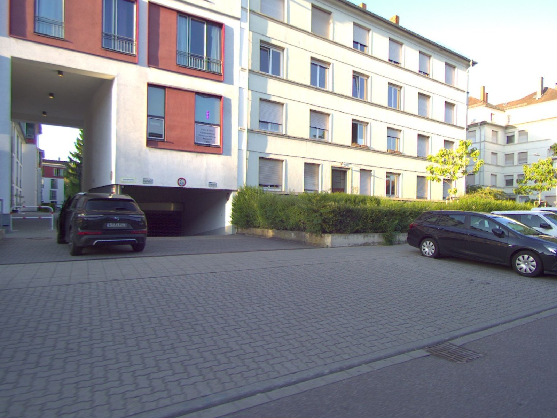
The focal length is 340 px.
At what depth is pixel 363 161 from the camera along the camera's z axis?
2277cm

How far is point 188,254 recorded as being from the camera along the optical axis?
9.46 metres

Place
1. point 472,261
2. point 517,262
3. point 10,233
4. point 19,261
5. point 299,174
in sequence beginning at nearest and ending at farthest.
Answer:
point 19,261
point 517,262
point 472,261
point 10,233
point 299,174

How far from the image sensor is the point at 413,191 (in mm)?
25780

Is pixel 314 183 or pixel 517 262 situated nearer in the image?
pixel 517 262

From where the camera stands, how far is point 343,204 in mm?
12588

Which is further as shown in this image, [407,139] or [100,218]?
[407,139]

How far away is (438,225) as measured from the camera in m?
10.3

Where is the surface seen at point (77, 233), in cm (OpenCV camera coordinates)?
(-497, 59, 855)

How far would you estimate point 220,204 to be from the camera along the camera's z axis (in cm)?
1862

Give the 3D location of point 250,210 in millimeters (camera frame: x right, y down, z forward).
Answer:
(-1348, 74, 16431)

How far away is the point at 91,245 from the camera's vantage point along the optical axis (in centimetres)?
1073

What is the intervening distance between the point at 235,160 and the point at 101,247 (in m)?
8.70

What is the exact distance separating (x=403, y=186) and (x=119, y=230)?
2110 cm

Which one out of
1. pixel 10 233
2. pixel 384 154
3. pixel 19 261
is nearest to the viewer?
pixel 19 261

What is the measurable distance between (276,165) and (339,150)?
4731mm

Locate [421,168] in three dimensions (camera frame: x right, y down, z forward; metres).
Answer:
(11.01, -3.00, 26.19)

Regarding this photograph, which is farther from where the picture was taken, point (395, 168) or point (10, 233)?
point (395, 168)

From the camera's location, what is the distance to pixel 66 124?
2418 centimetres

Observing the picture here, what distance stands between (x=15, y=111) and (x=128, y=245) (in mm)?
18252

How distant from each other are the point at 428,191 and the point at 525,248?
1916cm

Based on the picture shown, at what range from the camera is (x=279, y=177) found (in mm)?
19380

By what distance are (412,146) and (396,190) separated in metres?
3.57
